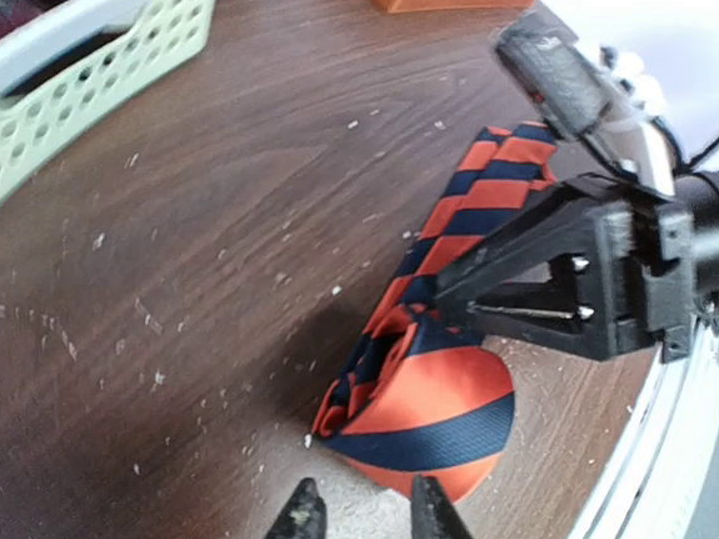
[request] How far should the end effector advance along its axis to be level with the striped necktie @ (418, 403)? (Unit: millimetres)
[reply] About 43 millimetres.
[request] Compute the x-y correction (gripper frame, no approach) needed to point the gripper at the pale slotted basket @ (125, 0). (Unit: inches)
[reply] Left by 3.9 inches, up by 5.3 inches.
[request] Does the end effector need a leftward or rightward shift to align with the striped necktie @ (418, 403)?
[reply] Right.
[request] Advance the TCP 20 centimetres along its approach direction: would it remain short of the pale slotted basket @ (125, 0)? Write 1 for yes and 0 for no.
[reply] 0
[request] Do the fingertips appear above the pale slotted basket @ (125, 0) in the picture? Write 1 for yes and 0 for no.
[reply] 0.
